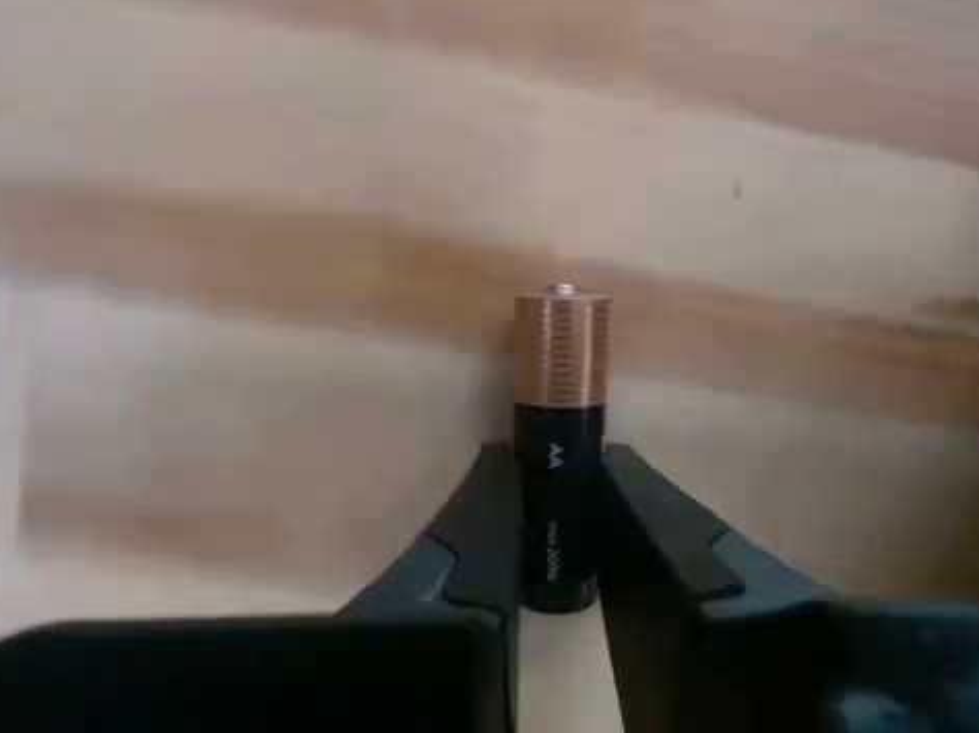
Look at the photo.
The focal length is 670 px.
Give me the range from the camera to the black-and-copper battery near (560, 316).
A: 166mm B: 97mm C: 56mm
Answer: B
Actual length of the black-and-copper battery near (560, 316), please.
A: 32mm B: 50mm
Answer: B
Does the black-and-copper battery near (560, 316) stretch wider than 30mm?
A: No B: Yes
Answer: A
